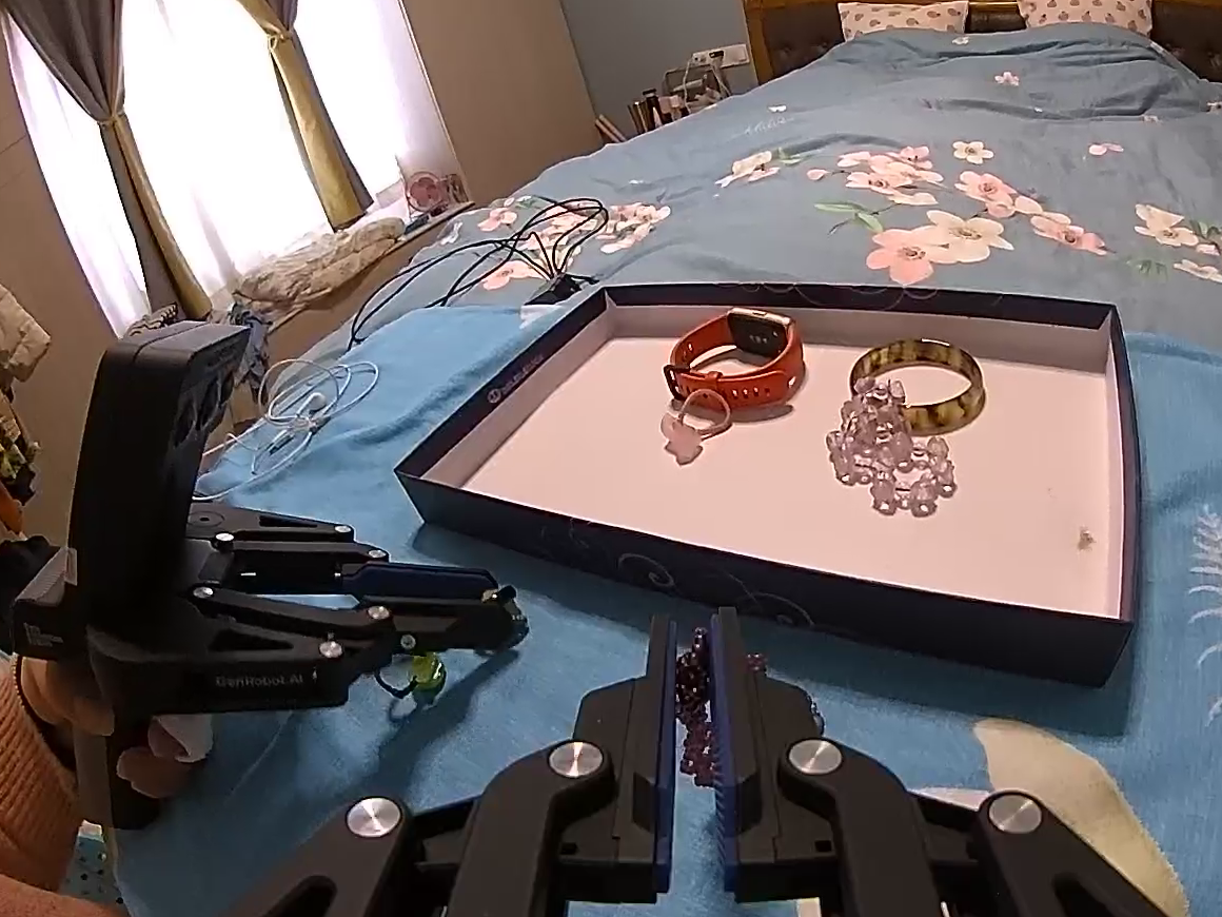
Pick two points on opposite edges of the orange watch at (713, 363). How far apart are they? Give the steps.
True size: about 6.7 cm
Edge pixels: (665, 371), (801, 349)
Size in pixels = sqrt((801 - 665)^2 + (371 - 349)^2) = 138 px
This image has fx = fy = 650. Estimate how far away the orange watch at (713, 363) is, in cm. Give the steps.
Distance = focal length * true size / size in pixels = 650 * 6.7 / 138 = 31.6 cm
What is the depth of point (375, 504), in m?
0.32
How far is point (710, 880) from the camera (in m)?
0.15
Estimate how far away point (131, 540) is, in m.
0.13
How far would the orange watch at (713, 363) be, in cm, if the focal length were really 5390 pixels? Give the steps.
Distance = focal length * true size / size in pixels = 5390 * 6.7 / 138 = 261.7 cm
